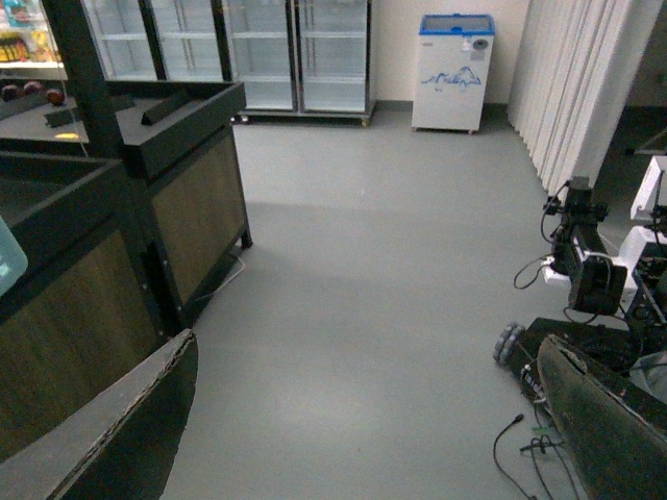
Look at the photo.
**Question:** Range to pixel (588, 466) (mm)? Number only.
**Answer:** 84

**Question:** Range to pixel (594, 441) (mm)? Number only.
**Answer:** 82

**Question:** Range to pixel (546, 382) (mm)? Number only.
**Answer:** 97

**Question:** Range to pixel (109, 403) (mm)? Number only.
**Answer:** 73

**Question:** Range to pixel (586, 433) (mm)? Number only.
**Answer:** 84

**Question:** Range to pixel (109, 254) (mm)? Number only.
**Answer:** 995

